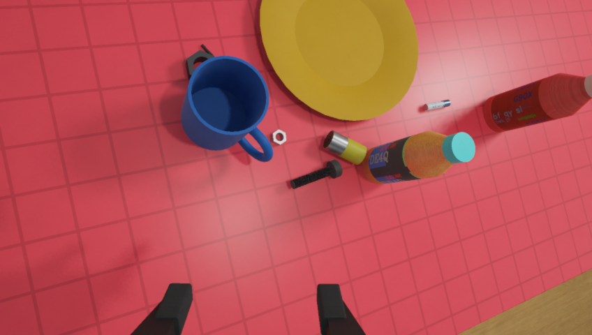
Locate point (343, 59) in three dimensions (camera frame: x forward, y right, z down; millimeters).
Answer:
(507, 64, -145)

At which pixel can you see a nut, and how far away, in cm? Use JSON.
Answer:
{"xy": [281, 135], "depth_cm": 46.2}

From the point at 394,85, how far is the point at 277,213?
24.1 cm

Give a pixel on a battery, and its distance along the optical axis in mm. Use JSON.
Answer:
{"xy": [345, 147], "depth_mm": 468}

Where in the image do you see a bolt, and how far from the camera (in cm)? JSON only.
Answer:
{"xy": [319, 174], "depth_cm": 46.0}

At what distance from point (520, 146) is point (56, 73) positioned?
655mm

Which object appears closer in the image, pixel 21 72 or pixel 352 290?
pixel 21 72

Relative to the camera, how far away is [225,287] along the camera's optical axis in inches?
16.57

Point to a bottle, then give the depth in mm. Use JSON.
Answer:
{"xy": [417, 157], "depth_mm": 403}

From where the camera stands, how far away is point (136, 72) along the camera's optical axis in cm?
41.4

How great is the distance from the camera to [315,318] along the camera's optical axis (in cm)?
45.4

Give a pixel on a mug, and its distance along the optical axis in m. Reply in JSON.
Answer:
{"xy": [226, 106], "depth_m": 0.442}

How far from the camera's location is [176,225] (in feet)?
1.345

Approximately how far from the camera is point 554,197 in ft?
2.059

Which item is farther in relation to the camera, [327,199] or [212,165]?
[327,199]

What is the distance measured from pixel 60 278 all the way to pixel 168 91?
0.220 metres

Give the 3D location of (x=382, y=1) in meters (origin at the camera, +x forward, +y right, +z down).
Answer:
(0.534, 0.122, -0.235)

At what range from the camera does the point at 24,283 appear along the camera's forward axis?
35.6 cm

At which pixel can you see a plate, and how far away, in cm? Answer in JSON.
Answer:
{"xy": [342, 53], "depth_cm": 50.7}

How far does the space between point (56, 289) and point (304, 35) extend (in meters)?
0.398

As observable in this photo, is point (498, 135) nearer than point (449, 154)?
No

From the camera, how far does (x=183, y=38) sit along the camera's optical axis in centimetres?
43.7

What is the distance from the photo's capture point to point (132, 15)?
16.53 inches
